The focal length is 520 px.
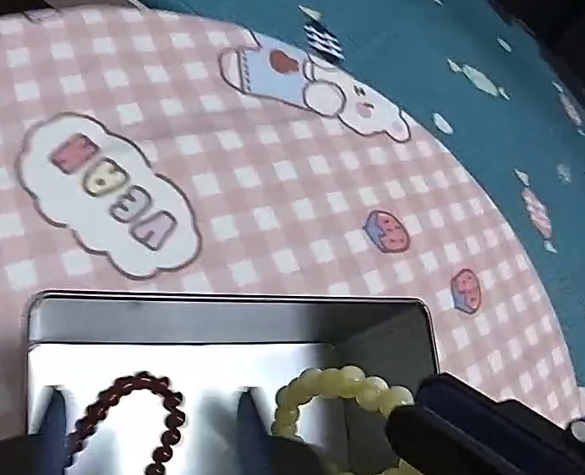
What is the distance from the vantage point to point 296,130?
291 mm

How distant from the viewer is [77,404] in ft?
0.574

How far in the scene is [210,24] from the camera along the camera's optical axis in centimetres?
29.7

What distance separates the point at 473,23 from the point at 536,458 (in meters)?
1.255

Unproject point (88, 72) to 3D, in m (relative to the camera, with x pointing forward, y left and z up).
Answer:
(0.242, 0.101, 0.088)

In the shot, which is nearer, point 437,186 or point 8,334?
point 8,334

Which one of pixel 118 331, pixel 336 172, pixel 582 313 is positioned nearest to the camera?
pixel 118 331

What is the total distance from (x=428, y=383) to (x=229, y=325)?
79 mm

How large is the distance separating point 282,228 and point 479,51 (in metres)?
1.030

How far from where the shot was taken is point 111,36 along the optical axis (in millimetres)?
259

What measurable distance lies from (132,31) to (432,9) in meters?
0.993

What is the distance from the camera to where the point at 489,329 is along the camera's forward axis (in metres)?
0.302

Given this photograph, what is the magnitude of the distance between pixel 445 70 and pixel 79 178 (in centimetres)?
89.8

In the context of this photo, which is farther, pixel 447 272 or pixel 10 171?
pixel 447 272

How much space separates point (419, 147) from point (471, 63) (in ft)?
2.698

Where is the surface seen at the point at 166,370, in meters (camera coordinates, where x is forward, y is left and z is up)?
(0.197, 0.050, -0.054)

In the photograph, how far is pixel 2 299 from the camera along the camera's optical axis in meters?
0.179

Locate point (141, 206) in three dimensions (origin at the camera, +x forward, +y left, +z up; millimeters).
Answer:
(225, 68, 15)

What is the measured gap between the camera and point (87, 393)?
179 mm

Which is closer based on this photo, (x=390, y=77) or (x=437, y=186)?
(x=437, y=186)

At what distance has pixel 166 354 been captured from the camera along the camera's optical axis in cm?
20.0

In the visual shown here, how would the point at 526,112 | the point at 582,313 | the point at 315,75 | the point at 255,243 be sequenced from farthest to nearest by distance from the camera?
the point at 526,112 > the point at 582,313 > the point at 315,75 > the point at 255,243

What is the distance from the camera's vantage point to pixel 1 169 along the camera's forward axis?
20.0 cm
